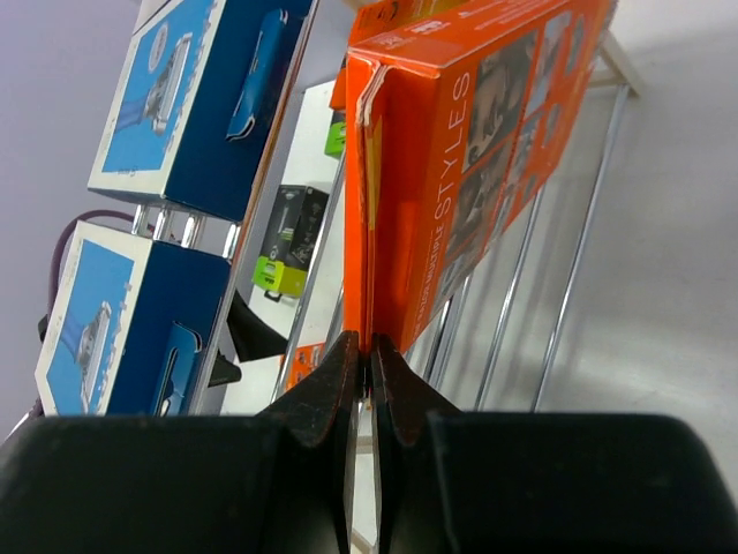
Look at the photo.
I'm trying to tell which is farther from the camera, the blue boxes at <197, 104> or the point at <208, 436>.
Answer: The blue boxes at <197, 104>.
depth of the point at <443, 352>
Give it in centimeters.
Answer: 53.6 centimeters.
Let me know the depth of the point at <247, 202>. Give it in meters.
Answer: 0.192 meters.
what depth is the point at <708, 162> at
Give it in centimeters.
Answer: 37.8 centimeters.
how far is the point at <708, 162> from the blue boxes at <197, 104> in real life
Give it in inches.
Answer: 16.1 inches.
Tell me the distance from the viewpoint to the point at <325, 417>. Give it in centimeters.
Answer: 7.8 centimeters.
